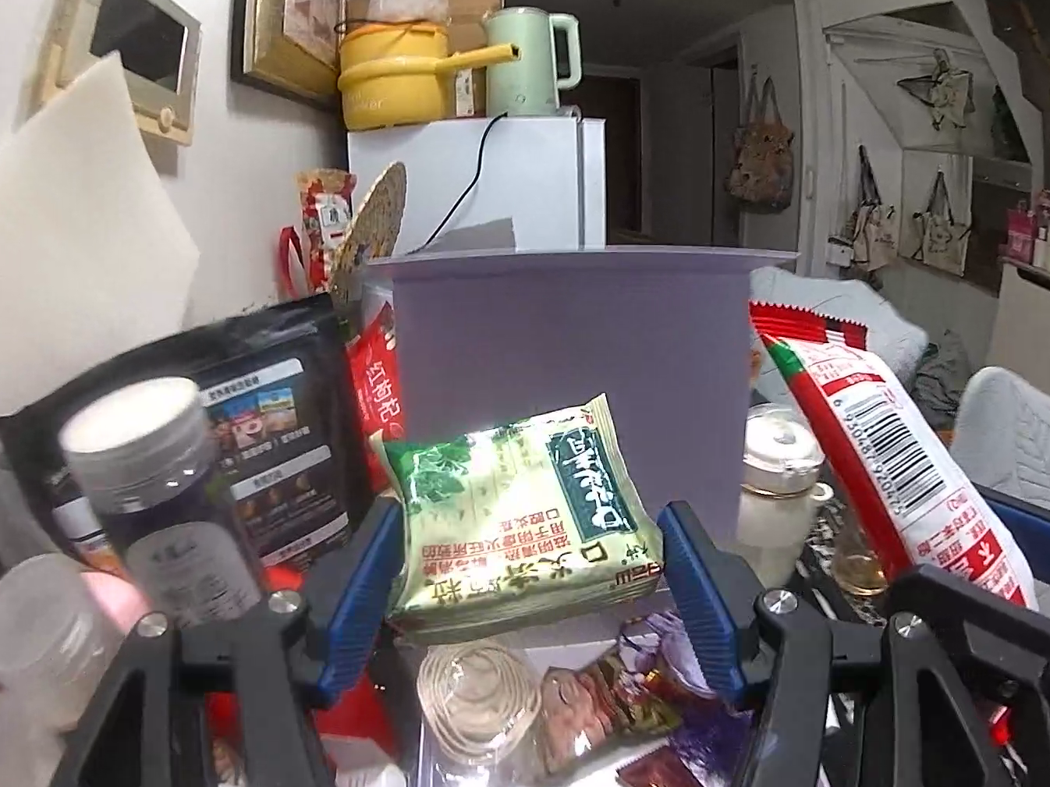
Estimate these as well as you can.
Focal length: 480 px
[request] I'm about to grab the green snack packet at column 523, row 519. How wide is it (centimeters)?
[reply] approx. 6cm
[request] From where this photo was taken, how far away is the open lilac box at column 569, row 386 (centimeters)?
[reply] approx. 28cm
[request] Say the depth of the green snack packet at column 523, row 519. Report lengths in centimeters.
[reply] approx. 11cm
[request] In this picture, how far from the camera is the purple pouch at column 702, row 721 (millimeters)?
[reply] approx. 236mm
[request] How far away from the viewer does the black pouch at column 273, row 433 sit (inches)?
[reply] approx. 10in
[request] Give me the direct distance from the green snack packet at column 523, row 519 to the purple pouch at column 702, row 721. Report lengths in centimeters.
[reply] approx. 25cm
